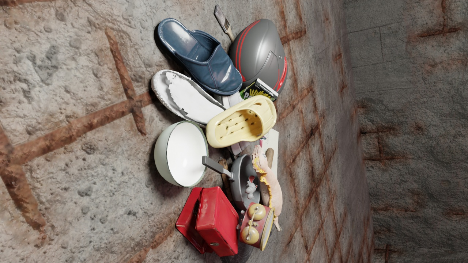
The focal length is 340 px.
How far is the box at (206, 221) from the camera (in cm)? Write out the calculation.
Opposite edges: (219, 186), (219, 256)
True span parallel to the image plane ≈ 18.1 cm
Span in pixels = 256 - 186 = 70 px
Depth = focal length × true span / span in pixels = 340 × 18.1 / 70 = 87.9 cm
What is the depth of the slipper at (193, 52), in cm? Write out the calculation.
Opposite edges: (166, 18), (237, 92)
True span parallel to the image plane ≈ 25.2 cm
Span in pixels = √((237 - 166)² + (92 - 18)²) = 103 px
Depth = focal length × true span / span in pixels = 340 × 25.2 / 103 = 83.2 cm
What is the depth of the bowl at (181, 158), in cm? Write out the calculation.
Opposite edges: (185, 120), (185, 187)
True span parallel to the image plane ≈ 15.7 cm
Span in pixels = 187 - 120 = 67 px
Depth = focal length × true span / span in pixels = 340 × 15.7 / 67 = 79.7 cm
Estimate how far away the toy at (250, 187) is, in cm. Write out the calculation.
Opposite edges: (253, 175), (248, 199)
True span parallel to the image plane ≈ 6.8 cm
Span in pixels = √((253 - 248)² + (199 - 175)²) = 25 px
Depth = focal length × true span / span in pixels = 340 × 6.8 / 25 = 92.5 cm
